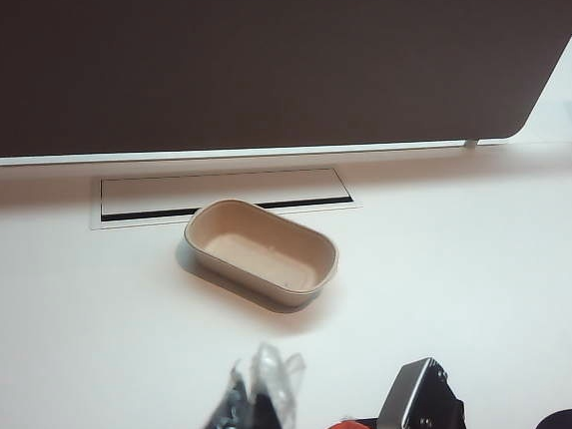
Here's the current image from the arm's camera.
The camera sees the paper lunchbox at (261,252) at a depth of 0.602 meters.
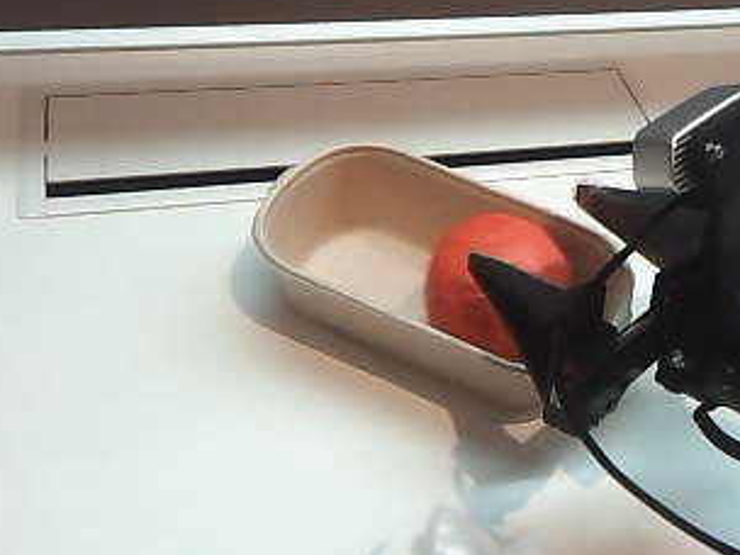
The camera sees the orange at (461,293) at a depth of 0.526 meters.
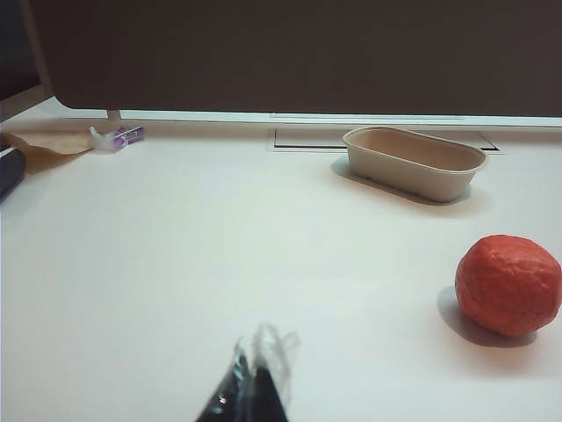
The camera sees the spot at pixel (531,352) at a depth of 0.295 meters.
